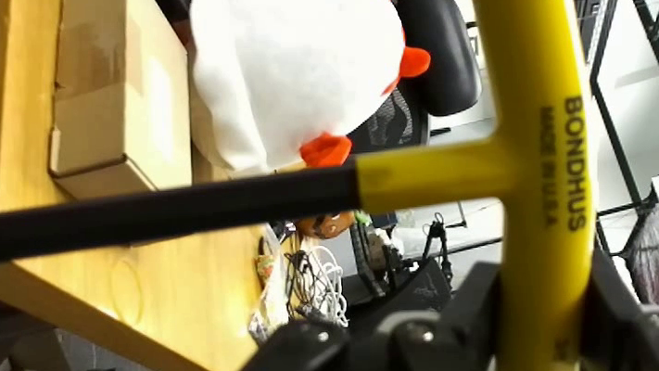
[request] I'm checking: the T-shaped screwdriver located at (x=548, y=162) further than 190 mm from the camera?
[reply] nope
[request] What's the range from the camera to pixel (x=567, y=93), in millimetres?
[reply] I'd estimate 115 mm.
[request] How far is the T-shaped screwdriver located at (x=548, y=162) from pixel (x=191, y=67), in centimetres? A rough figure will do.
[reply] The distance is about 47 cm.
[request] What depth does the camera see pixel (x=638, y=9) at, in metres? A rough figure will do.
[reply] 4.82 m or so.
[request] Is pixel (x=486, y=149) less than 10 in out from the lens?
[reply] yep
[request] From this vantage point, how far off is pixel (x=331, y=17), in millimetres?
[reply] I'd say 593 mm.
